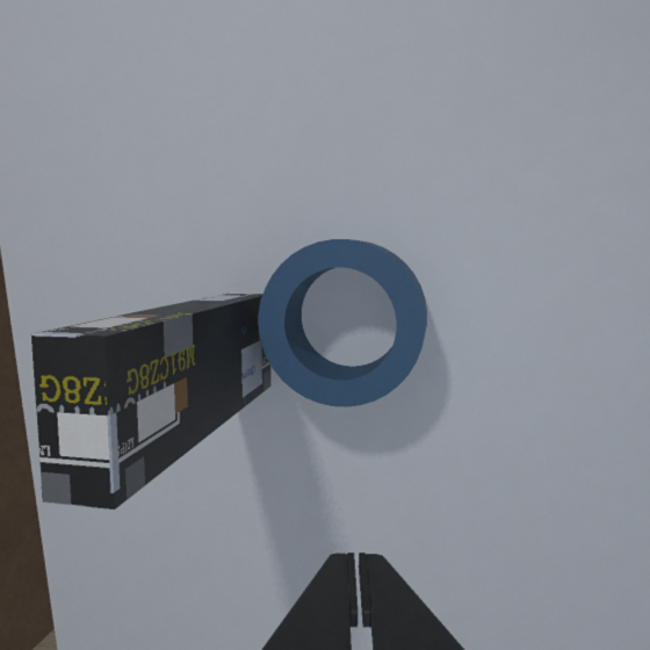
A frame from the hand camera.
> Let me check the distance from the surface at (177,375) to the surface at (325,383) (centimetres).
12.7
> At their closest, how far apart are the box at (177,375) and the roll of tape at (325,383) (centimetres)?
0.6
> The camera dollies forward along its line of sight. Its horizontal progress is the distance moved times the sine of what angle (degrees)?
14
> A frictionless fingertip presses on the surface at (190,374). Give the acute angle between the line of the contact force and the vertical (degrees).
90
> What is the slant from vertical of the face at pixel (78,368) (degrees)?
90
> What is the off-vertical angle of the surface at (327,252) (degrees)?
90
